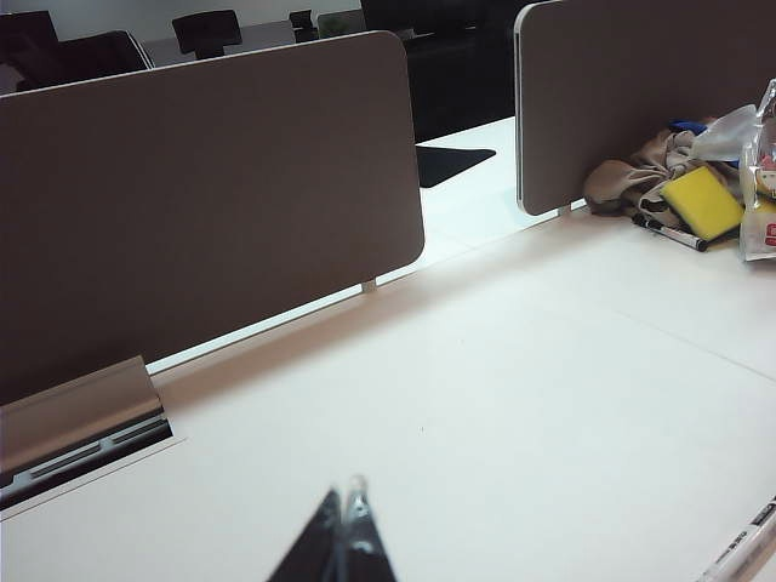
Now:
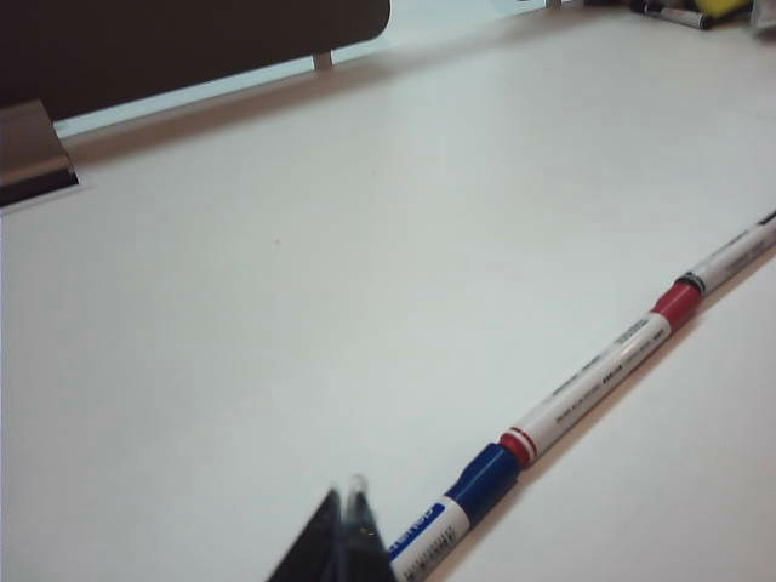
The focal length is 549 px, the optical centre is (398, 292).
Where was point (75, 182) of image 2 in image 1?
[170, 434]
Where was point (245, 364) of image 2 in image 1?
out of view
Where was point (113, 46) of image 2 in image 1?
[201, 302]
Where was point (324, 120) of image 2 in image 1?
[375, 358]
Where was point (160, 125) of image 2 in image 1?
[235, 360]
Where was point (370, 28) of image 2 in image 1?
[407, 258]
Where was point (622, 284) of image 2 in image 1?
out of view
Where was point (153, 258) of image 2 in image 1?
[245, 533]
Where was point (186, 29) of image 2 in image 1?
[260, 281]
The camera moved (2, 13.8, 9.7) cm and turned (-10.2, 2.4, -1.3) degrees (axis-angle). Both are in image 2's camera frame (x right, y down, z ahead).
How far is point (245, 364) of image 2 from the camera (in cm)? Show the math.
In image 1: out of view, so can't triangulate
Depth by eye ≈ 29.6 cm
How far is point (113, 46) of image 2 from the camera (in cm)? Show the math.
In image 1: (201, 302)
Lens distortion: small
Without the rotation = (201, 302) rotated by (10.2, -2.4, 1.3) degrees = (173, 198)
Shift in y = 198 − 46 = 152 px
Pixels from centre = 198 − 292 = -94 px
Depth = (focal length × move down − pixels from centre × move ahead) ÷ shift = (549 × 13.8 − (-94) × 9.7) ÷ 152 = (7576.2 − (-911.8)) ÷ 152 = 8488 ÷ 152 = 55.8 cm
